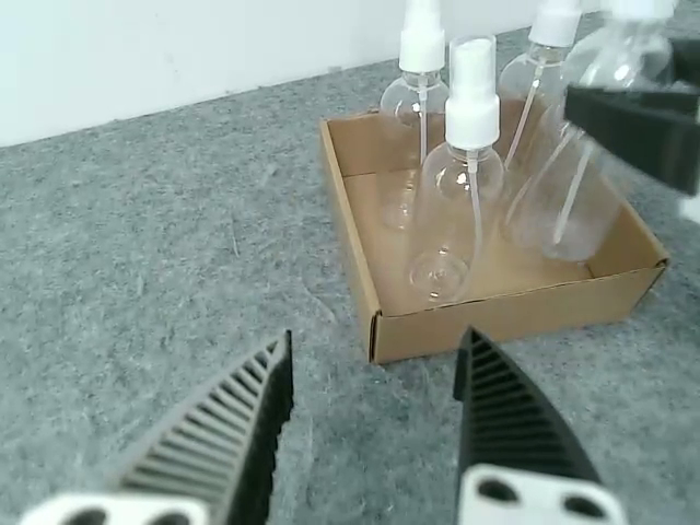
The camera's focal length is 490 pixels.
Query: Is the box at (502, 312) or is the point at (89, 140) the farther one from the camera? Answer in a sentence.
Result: Of the box at (502, 312) and the point at (89, 140), the one farther from the camera is the point at (89, 140).
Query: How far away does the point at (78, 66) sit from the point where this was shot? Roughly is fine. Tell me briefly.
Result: The scene depth at the point at (78, 66) is 382 millimeters.
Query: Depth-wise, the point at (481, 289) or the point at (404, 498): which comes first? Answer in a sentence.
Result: In the depth comparison of the point at (481, 289) and the point at (404, 498), the closer one is the point at (404, 498).
